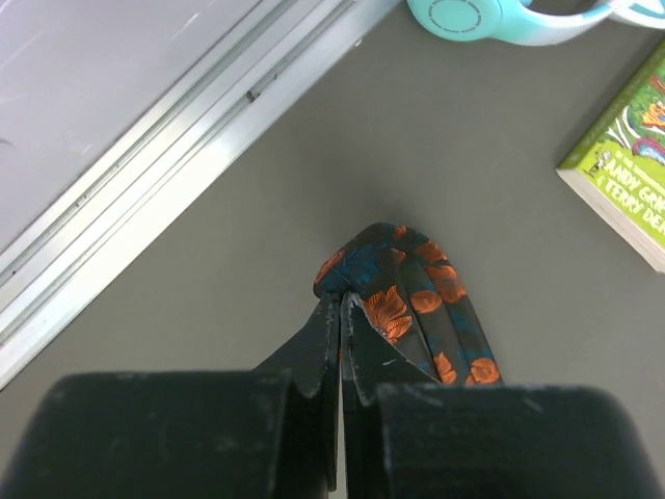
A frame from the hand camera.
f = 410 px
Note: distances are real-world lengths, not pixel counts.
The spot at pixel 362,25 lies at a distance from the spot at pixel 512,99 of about 0.13 m.
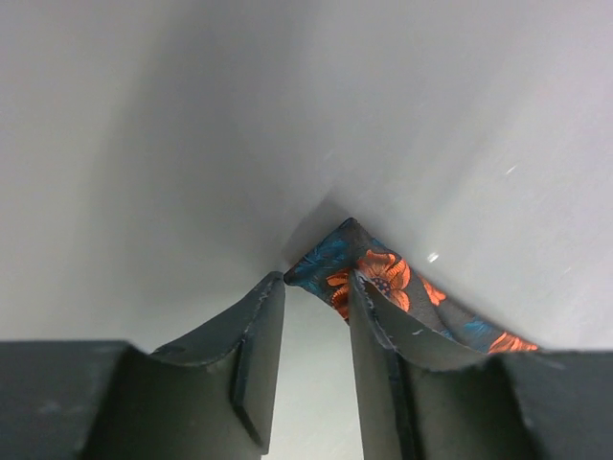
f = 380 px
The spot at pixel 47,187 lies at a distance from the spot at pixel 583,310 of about 0.25 m.
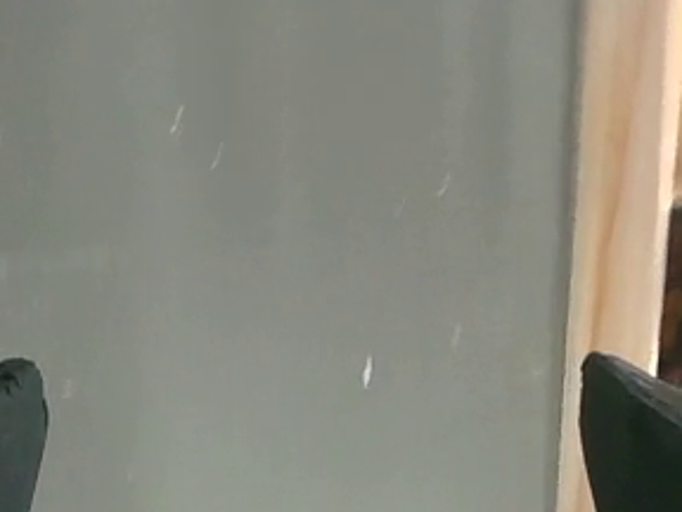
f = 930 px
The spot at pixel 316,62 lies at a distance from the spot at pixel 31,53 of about 0.11 m.
